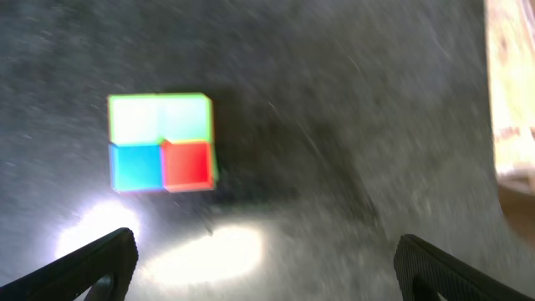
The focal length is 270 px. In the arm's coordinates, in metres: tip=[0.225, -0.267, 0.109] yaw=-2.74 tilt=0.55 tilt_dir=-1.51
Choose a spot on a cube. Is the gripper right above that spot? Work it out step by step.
Cube: at (161, 143)
Spot straight below the gripper: (239, 197)
Offset right in the picture ≈ -0.046 m
Offset up in the picture ≈ 0.036 m
Picture right, in the arm's axes = (cos(yaw), sin(yaw)) = (cos(-2.74), sin(-2.74)) = (-0.920, -0.391)
Picture up, in the arm's axes = (-sin(yaw), cos(yaw)) = (0.391, -0.920)
Move = offset right × picture right + offset up × picture up = -0.046 × (-0.920, -0.391) + 0.036 × (0.391, -0.920) = (0.056, -0.015) m
New position = tip + move = (0.225, -0.267) + (0.056, -0.015) = (0.281, -0.282) m
Length of the move = √(0.056² + (-0.015)²) = 0.058 m
Lined up (within 0.02 m)? 0.058 ≥ 0.02, so no
